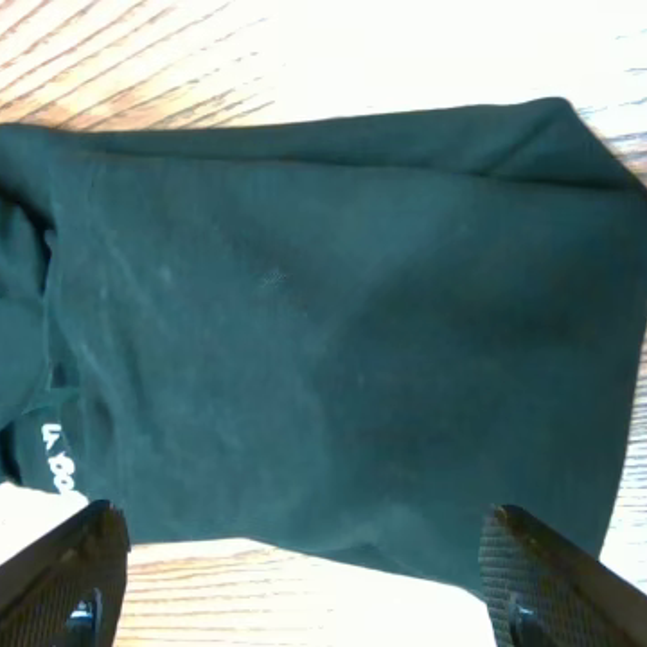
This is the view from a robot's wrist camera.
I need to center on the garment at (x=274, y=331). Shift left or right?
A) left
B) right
A) left
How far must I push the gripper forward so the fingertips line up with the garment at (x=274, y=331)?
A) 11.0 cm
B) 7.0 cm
A) 11.0 cm
